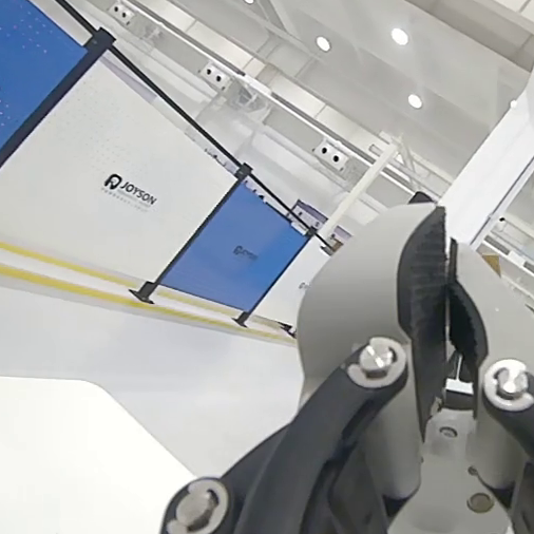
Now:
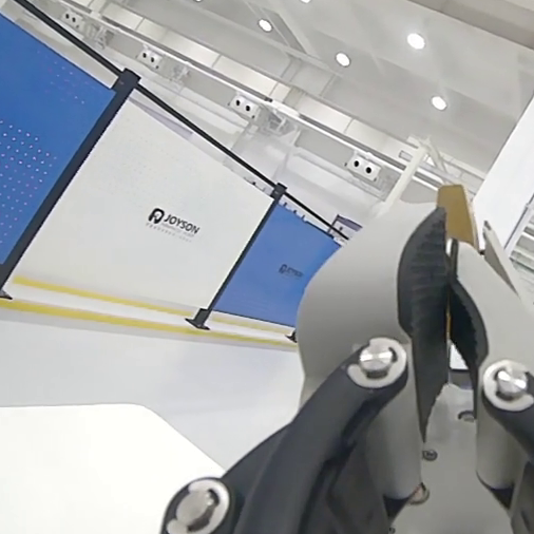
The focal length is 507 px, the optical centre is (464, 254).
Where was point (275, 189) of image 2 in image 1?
[240, 169]
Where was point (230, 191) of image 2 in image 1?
[193, 165]
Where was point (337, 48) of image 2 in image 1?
[318, 31]
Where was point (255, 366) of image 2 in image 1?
[200, 346]
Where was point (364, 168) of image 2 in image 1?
[332, 156]
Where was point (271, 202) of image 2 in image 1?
[234, 181]
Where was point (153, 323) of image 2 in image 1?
[95, 291]
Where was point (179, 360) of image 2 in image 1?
[120, 332]
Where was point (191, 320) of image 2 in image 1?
[135, 292]
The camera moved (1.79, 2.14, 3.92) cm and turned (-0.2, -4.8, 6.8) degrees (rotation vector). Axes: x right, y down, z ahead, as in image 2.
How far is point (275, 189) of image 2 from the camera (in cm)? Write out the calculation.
Match in image 1: (240, 169)
Lens distortion: small
With the camera's turn undone = (240, 169) rotated by (0.2, 4.8, -6.8) degrees = (281, 194)
Parallax in x = 281 - 275 = 6 px, too small to triangulate
Depth: about 351.9 cm
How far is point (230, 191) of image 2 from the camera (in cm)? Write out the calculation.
Match in image 1: (193, 165)
Lens distortion: small
With the camera's turn undone = (193, 165) rotated by (0.2, 4.8, -6.8) degrees = (237, 196)
Parallax in x = 237 - 230 = 7 px, too small to triangulate
Depth: about 313.3 cm
